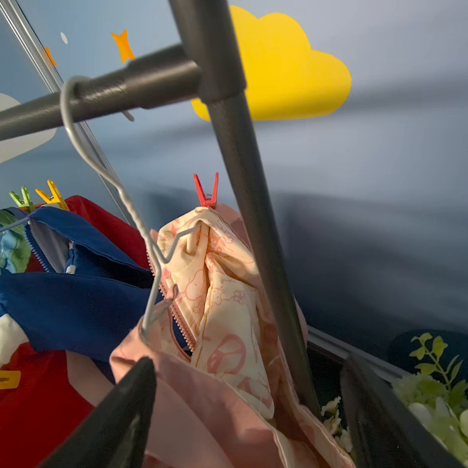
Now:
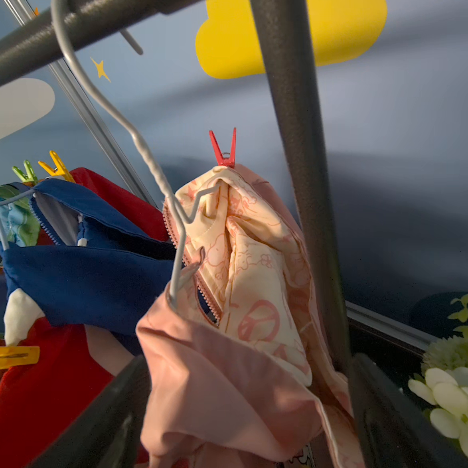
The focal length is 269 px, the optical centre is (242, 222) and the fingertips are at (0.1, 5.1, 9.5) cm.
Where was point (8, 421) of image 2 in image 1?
out of view
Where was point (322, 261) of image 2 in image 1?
[278, 302]
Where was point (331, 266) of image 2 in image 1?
[287, 306]
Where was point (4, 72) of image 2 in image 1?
[16, 130]
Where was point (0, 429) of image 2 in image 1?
out of view
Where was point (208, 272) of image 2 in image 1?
[186, 306]
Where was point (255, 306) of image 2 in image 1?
[225, 340]
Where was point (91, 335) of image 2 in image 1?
[71, 361]
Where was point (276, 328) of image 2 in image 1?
[242, 362]
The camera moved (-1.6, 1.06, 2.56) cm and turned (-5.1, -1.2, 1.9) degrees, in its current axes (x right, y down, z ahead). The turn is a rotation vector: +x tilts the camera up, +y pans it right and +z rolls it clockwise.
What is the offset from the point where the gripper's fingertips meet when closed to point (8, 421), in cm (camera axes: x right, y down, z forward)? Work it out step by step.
In image 1: out of view, so can't triangulate
Depth by eye ≈ 20.1 cm
Right of the camera ≈ -17.5 cm
Down from the camera ≈ 13.9 cm
Offset = (right, down, depth) − fingertips = (-17.5, 13.9, 20.1) − (0.1, 5.1, 9.5) = (-17.6, 8.8, 10.6) cm
If I closed now, would that point be between the fingertips? no
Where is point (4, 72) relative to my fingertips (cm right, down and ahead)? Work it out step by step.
In image 1: (16, 130)
Lens distortion: small
With the camera's turn undone = (16, 130) rotated by (5.1, 1.2, -1.9) degrees = (15, 112)
Disparity in y = 112 − 72 = 40 px
Pixels from centre = 112 − 222 = -110 px
Depth = (focal length × move down − pixels from centre × move ahead) / disparity = (269 × 1.06 − (-110) × 2.56) / 40 = (285.14 − (-281.6)) / 40 = 566.74 / 40 = 14.2 cm
Right of the camera ≈ -12.6 cm
Down from the camera ≈ -7.4 cm
Offset = (right, down, depth) − fingertips = (-12.6, -7.4, 14.2) − (0.1, 5.1, 9.5) = (-12.7, -12.5, 4.7) cm
If I closed now, would that point be between the fingertips? no
